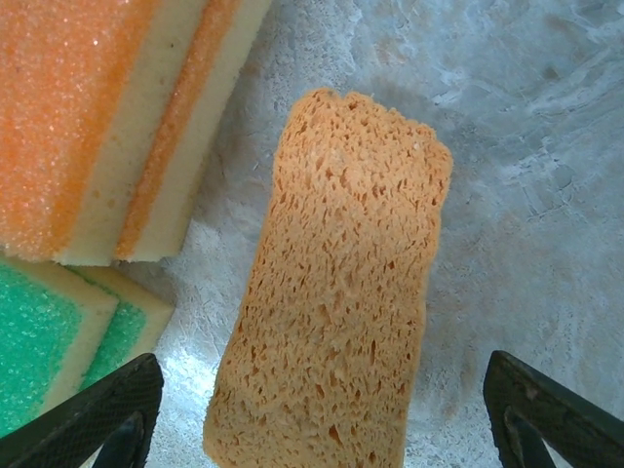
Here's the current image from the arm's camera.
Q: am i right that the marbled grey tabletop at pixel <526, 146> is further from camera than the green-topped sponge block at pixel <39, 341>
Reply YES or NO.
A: YES
